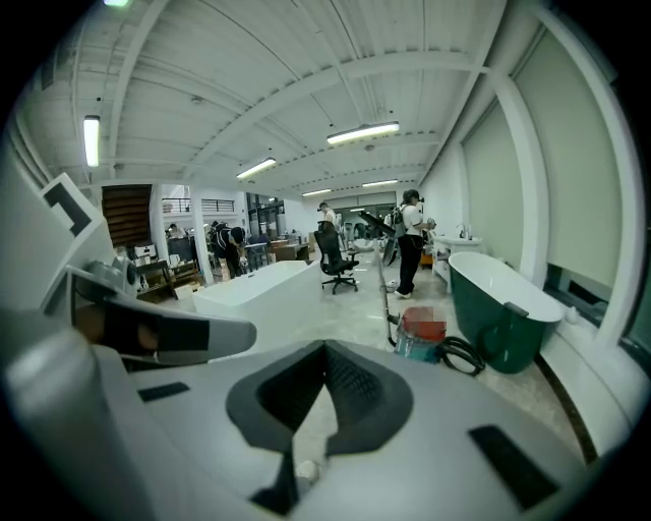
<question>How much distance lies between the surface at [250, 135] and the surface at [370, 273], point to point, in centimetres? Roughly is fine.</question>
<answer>367 centimetres or so.</answer>
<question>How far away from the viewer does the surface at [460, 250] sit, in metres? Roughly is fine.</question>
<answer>Depth: 1.78 metres.</answer>
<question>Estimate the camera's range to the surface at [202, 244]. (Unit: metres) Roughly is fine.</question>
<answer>Depth: 3.37 metres.</answer>
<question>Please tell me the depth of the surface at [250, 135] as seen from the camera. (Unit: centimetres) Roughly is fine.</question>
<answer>217 centimetres.</answer>
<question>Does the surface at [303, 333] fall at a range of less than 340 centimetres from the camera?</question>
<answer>Yes</answer>
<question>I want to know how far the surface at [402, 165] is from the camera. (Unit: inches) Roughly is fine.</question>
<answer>Approximately 162 inches.</answer>
